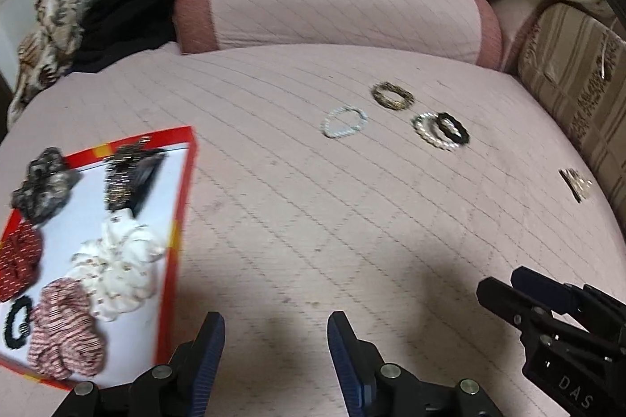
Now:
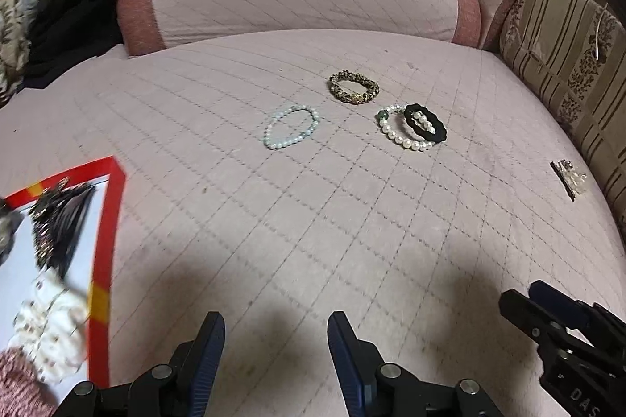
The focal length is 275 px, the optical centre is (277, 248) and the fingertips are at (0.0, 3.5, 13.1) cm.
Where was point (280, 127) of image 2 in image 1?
[335, 122]
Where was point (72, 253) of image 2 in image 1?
[144, 204]
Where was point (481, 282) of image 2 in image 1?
[501, 253]
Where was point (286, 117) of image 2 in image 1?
[340, 114]
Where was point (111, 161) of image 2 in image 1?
[189, 130]
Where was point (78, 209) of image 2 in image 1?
[154, 166]
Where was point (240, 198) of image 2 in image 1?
[305, 171]
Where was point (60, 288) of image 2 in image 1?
[138, 223]
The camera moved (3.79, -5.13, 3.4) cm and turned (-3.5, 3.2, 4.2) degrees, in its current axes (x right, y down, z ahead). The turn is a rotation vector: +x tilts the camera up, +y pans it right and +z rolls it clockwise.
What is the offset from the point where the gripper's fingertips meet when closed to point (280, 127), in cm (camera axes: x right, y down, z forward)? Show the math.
In image 1: (335, 122)
Lens distortion: too large to triangulate
Estimated depth ≈ 25.7 cm
Right of the camera ≈ 0.3 cm
Down from the camera ≈ -12.0 cm
Offset = (right, down, depth) − fingertips = (0.3, -12.0, 25.7) − (0.0, 3.5, 13.1) = (0.3, -15.5, 12.6) cm
Between the fingers? no
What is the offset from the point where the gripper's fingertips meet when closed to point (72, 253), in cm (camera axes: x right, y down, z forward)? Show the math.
In image 1: (144, 204)
Lens distortion: too large to triangulate
Estimated depth ≈ 19.9 cm
Right of the camera ≈ -18.5 cm
Down from the camera ≈ 0.5 cm
Offset = (right, down, depth) − fingertips = (-18.5, 0.5, 19.9) − (0.0, 3.5, 13.1) = (-18.5, -3.0, 6.8) cm
Between the fingers? no
